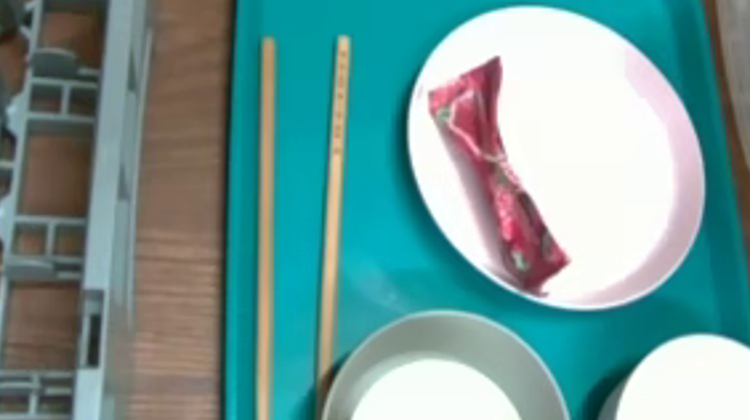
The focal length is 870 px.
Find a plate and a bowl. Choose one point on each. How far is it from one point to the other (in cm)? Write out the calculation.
Plate: at (599, 136), depth ≈ 52.8 cm
Bowl: at (706, 402), depth ≈ 48.6 cm
Offset across the image ≈ 16.2 cm
Depth offset = 52.8 - 48.6 = 4.2 cm
Distance = √(offset across the image² + depth offset²) = √(16.2² + 4.2²) = 16.7 cm
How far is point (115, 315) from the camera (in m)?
0.335
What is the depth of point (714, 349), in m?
0.465
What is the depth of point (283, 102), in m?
0.470
